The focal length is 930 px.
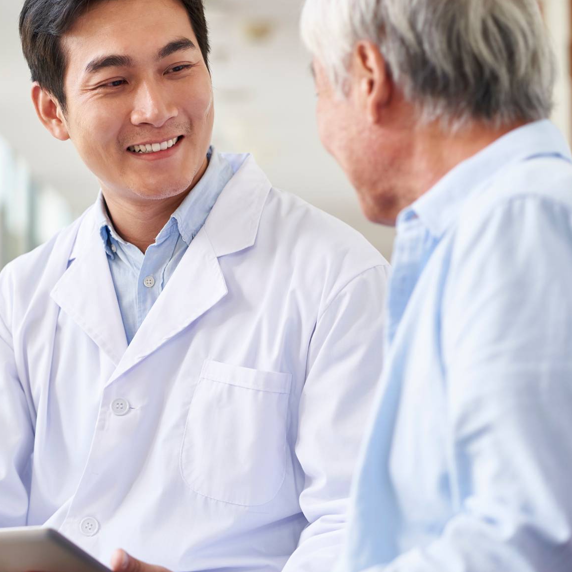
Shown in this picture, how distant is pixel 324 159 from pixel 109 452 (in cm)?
851

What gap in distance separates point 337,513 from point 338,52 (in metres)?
0.69

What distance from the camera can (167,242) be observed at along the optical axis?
5.65ft

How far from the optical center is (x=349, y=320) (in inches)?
59.2

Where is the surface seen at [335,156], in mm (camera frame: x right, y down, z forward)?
(59, -152, 1097)

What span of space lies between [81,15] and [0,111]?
6.40m

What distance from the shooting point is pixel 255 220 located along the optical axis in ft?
5.50

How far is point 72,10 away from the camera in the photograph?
1.70 metres

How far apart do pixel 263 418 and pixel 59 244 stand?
2.01ft

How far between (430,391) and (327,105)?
0.39 m

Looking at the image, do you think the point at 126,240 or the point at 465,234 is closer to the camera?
the point at 465,234

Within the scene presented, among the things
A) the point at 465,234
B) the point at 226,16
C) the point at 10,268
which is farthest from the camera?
the point at 226,16

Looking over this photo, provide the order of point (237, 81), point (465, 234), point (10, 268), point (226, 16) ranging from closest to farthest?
point (465, 234)
point (10, 268)
point (226, 16)
point (237, 81)

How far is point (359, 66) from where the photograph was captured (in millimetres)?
1022

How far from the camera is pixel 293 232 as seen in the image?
5.44 ft

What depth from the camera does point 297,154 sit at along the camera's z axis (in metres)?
9.82

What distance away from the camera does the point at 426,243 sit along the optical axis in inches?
39.4

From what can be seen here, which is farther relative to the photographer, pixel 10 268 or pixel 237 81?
pixel 237 81

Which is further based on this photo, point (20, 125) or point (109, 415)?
point (20, 125)

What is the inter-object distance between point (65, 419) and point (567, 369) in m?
1.07

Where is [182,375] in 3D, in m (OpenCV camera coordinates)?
(-0.17, 0.15, 1.55)

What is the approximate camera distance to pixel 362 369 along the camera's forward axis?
1.47 meters

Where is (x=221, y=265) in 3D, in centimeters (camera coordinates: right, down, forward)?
(-11, -4, 163)
